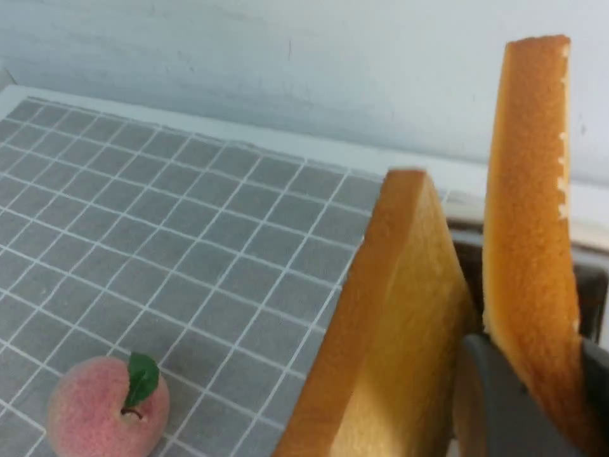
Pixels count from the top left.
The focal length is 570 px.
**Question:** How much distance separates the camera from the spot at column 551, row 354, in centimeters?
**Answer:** 9.5 cm.

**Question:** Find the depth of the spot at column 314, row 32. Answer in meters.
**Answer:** 0.502 m.

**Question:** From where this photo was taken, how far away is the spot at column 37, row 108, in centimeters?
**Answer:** 75.4 cm.

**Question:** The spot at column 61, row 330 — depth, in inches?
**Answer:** 19.4 in.

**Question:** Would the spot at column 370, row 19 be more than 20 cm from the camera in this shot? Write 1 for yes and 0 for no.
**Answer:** 1

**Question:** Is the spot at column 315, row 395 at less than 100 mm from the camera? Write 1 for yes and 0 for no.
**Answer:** 0

